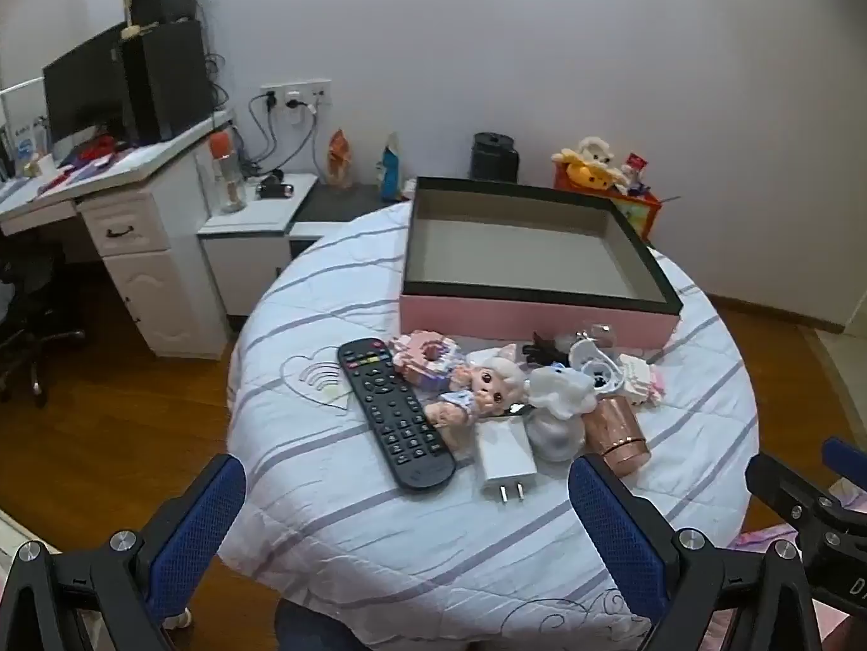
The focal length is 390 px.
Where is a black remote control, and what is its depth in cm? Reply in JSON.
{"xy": [418, 457], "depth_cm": 26.2}
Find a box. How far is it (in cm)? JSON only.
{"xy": [502, 260], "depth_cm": 44.3}
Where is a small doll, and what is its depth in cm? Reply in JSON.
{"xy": [484, 386], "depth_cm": 27.1}
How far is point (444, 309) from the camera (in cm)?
33.9
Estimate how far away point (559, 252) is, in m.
0.461
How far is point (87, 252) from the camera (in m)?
1.595
